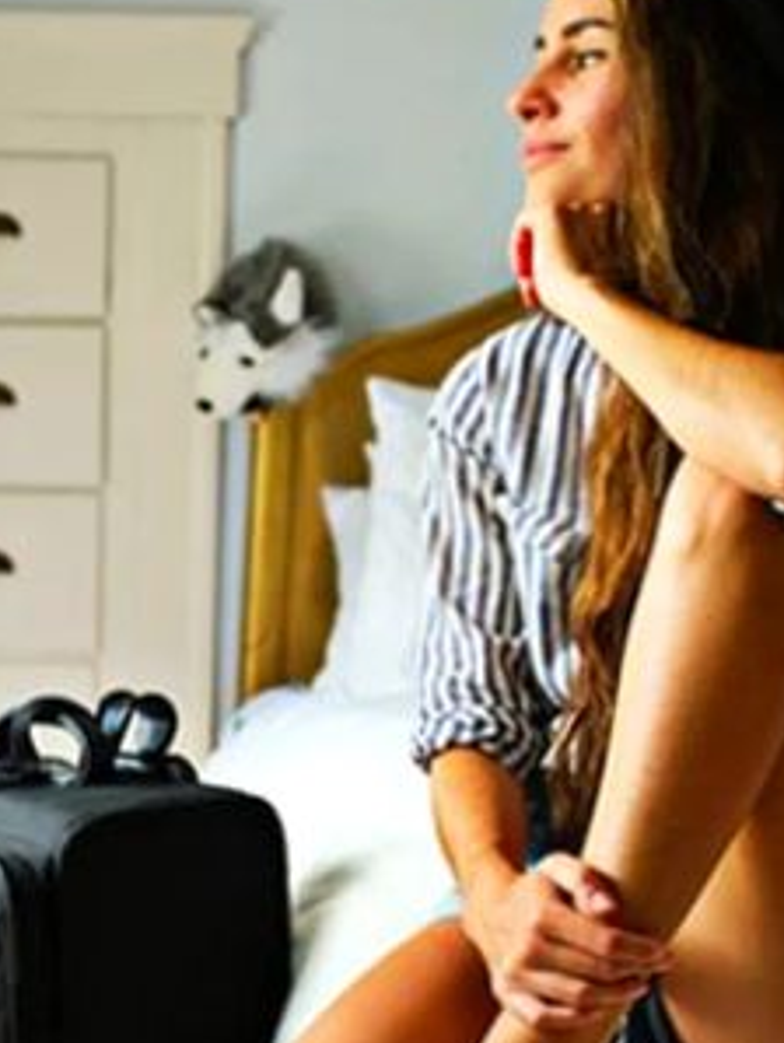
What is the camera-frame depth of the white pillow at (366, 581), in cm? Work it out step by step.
Edge pixels: (376, 487), (364, 703)
True size parallel to the image plane ≈ 27.7 cm
Size in pixels = sqrt((376 - 364)^2 + (703 - 487)^2) = 216 px
Focal length ≈ 2900 px
Distance from the camera = focal length * true size / size in pixels = 2900 * 27.7 / 216 = 371.9 cm
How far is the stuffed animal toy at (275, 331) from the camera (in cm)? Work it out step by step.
Edge pixels: (264, 240), (264, 412)
True size parallel to the image plane ≈ 23.5 cm
Size in pixels = 412 - 240 = 172 px
Distance from the camera = focal length * true size / size in pixels = 2900 * 23.5 / 172 = 396.2 cm
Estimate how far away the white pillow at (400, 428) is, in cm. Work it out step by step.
Edge pixels: (402, 381), (388, 491)
True size parallel to the image plane ≈ 14.5 cm
Size in pixels = sqrt((402 - 388)^2 + (491 - 381)^2) = 111 px
Distance from the camera = focal length * true size / size in pixels = 2900 * 14.5 / 111 = 378.8 cm
